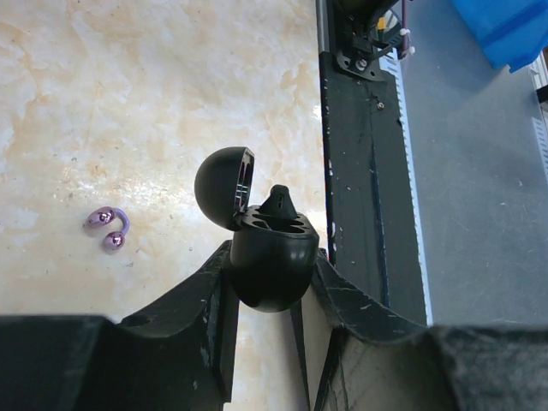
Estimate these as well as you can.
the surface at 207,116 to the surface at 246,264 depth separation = 0.22 m.
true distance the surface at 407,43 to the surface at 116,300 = 0.49 m.
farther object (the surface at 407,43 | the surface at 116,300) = The surface at 407,43.
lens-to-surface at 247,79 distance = 0.36 m.
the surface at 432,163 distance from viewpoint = 0.47 m.
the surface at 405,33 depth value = 0.51 m.
